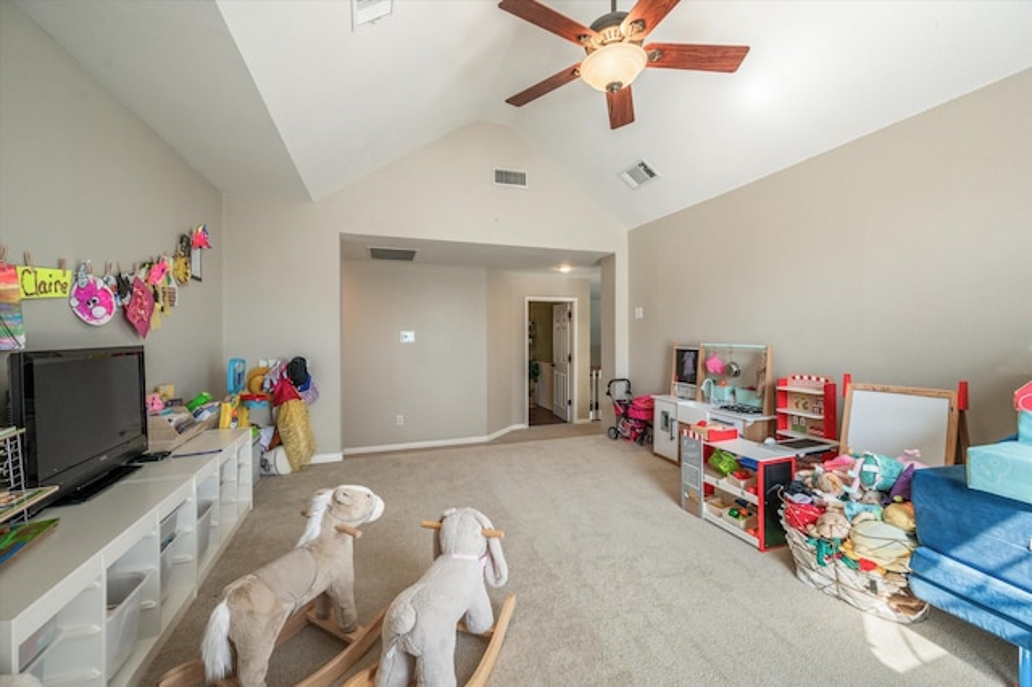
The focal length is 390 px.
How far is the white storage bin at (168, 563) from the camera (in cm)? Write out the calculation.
Opposite edges: (170, 534), (163, 601)
Real span ≈ 28.2 cm
Span in pixels = √((170 - 163)² + (601 - 534)²) = 67 px
Depth = focal length × real span / span in pixels = 390 × 28.2 / 67 = 164.1 cm
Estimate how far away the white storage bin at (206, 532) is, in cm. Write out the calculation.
Opposite edges: (205, 500), (203, 557)
Real span ≈ 28.1 cm
Span in pixels = √((205 - 203)² + (557 - 500)²) = 57 px
Depth = focal length × real span / span in pixels = 390 × 28.1 / 57 = 192.3 cm
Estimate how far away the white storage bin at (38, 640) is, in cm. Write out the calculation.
Opposite edges: (19, 661), (57, 624)
Real span ≈ 14.4 cm
Span in pixels = √((57 - 19)² + (661 - 624)²) = 53 px
Depth = focal length × real span / span in pixels = 390 × 14.4 / 53 = 106.0 cm
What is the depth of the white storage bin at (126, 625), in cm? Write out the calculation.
Opposite edges: (113, 575), (110, 680)
Real span ≈ 35.2 cm
Span in pixels = √((113 - 110)² + (680 - 575)²) = 105 px
Depth = focal length × real span / span in pixels = 390 × 35.2 / 105 = 130.7 cm
